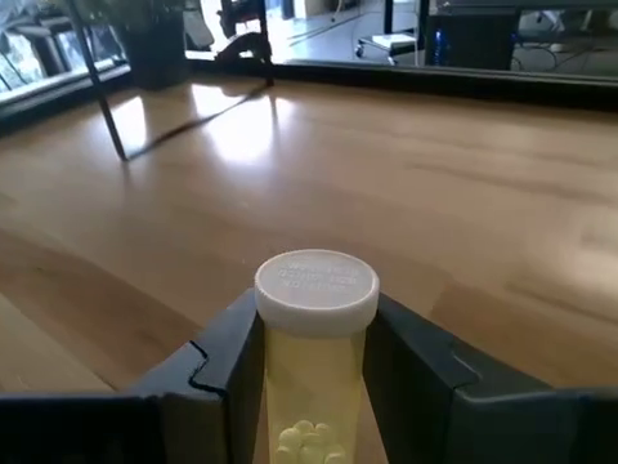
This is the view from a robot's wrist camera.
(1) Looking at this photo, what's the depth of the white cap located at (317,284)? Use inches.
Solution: Relative to the camera, the white cap located at (317,284) sits at a depth of 3 in.
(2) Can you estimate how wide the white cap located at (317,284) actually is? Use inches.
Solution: The white cap located at (317,284) is approximately 1 in in width.
